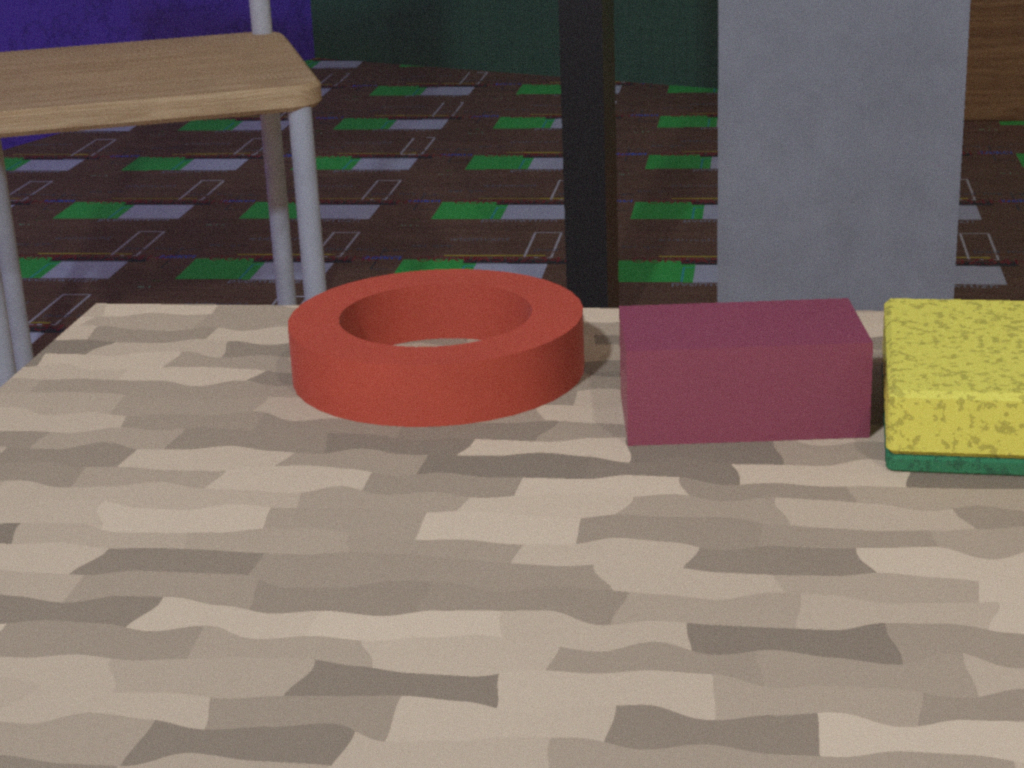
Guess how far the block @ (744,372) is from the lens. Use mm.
595
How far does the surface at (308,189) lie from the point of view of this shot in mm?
2060
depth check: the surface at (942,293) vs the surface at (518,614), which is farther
surface at (942,293)
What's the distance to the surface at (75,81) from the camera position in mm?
2093
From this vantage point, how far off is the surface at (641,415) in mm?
601
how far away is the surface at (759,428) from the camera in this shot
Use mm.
602
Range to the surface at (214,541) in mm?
547
